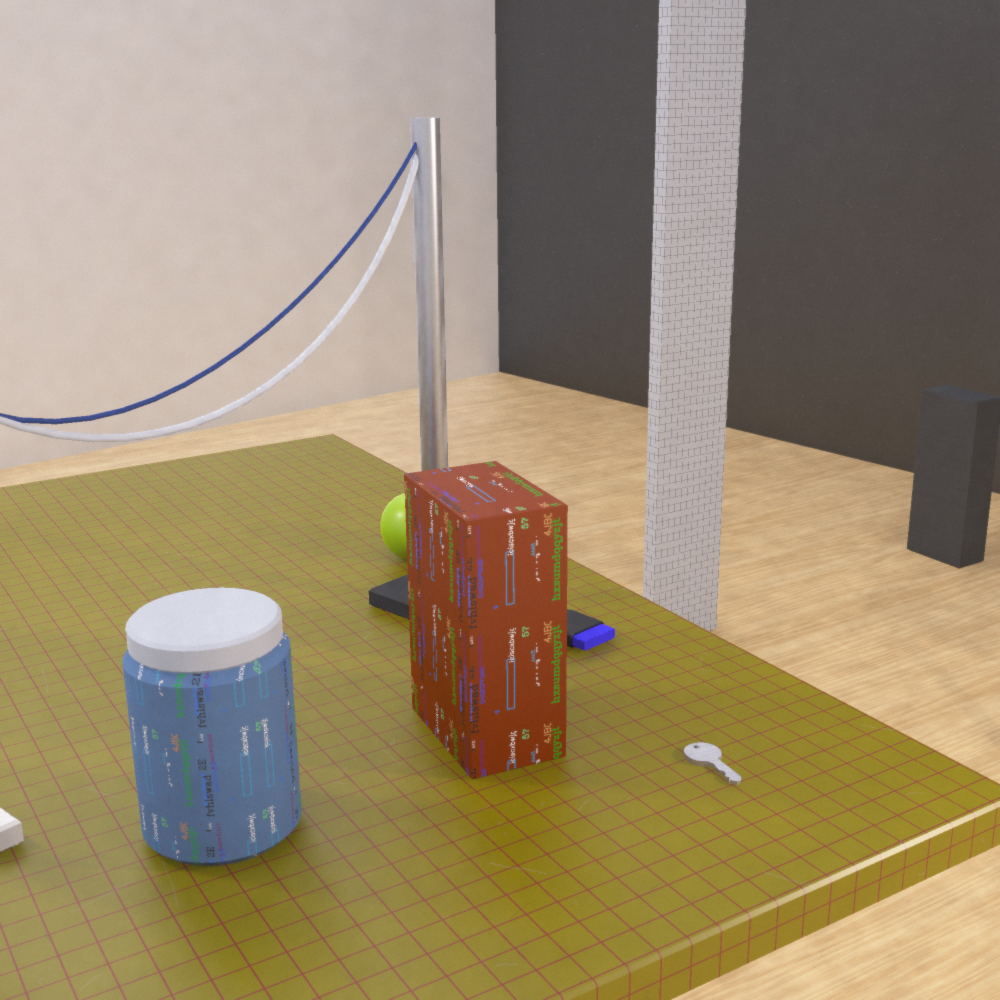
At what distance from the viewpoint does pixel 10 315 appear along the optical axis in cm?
352.5

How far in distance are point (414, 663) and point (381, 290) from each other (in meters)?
3.641

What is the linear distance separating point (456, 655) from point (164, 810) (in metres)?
0.180

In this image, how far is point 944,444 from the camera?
2769 mm

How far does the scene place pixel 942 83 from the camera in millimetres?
3180

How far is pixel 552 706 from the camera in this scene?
2.417 ft

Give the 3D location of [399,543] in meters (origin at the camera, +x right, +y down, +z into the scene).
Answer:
(-0.083, 0.036, 1.039)

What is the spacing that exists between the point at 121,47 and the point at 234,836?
3381 mm

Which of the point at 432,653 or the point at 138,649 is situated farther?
the point at 432,653

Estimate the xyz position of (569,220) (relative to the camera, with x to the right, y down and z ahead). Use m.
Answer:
(0.237, -0.953, 4.300)

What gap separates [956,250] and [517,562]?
9.456ft

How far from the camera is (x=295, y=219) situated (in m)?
4.042

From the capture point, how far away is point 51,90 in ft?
11.338

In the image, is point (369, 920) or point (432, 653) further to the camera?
point (432, 653)

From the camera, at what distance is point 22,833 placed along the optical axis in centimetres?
66.9

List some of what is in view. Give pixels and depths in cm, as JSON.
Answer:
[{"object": "key", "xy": [711, 759], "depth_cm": 74.1}]

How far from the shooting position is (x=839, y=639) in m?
2.452

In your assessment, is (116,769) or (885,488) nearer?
(116,769)
